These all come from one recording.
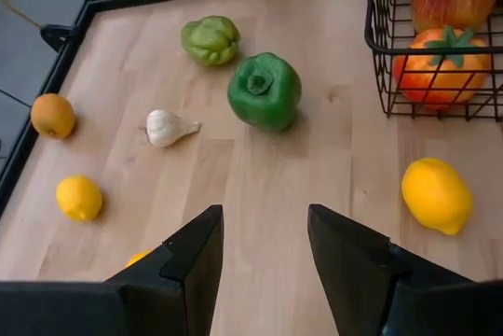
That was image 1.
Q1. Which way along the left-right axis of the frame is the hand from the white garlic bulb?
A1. right

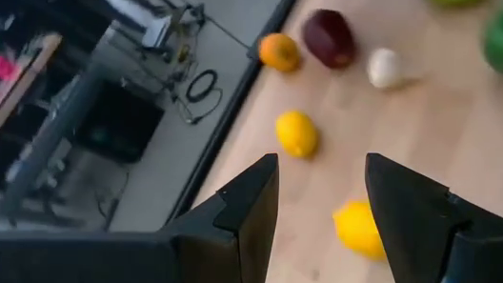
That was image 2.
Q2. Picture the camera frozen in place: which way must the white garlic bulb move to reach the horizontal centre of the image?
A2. left

